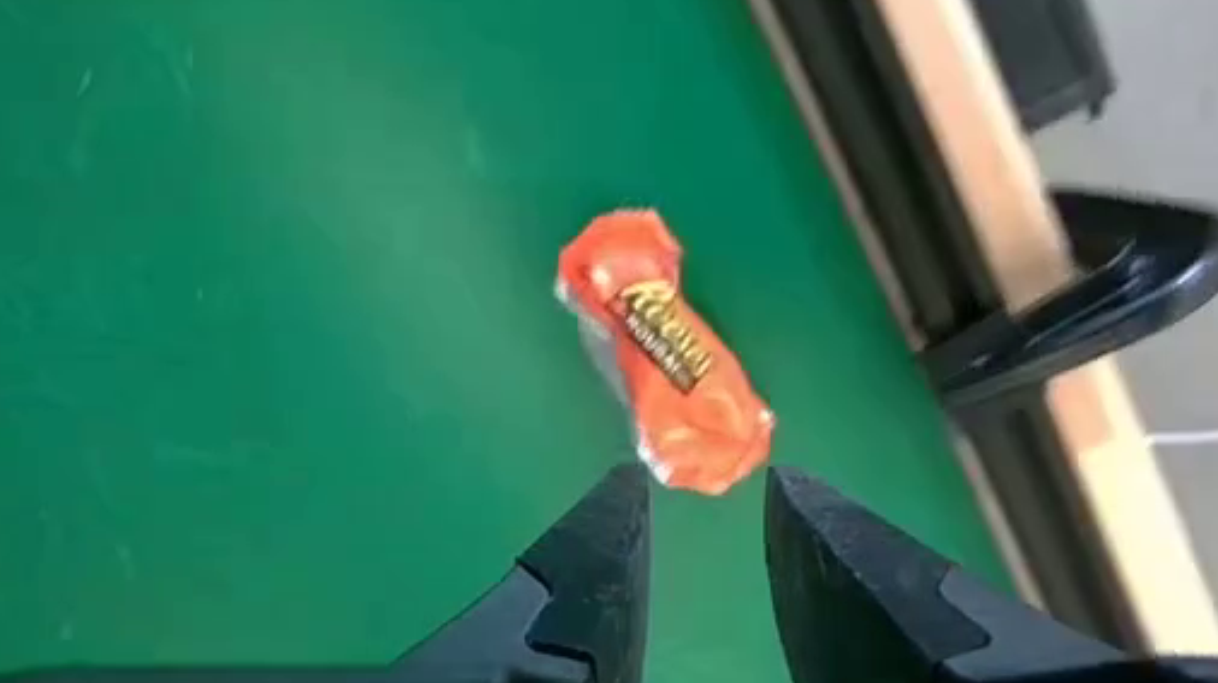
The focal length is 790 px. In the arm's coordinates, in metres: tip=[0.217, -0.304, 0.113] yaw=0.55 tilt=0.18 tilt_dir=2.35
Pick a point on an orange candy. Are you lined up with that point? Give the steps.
Orange candy: pixel (699, 412)
Spot straight below the gripper: (705, 386)
Offset right in the picture: about -0.001 m
Offset up in the picture: about -0.007 m
Picture right, in the arm's axes = (cos(yaw), sin(yaw)) = (cos(0.55), sin(0.55)) = (0.853, 0.523)
Picture up, in the arm's axes = (-sin(yaw), cos(yaw)) = (-0.523, 0.853)
Move = offset right * picture right + offset up * picture up = -0.001 * (0.853, 0.523) + (-0.007) * (-0.523, 0.853) = (0.003, -0.006) m
Target = tip + move = (0.217, -0.304) + (0.003, -0.006) = (0.220, -0.310) m
Distance to move = sqrt(0.003^2 + (-0.006)^2) = 0.007 m
Lined up (within 0.02 m)? 0.007 < 0.02, so yes
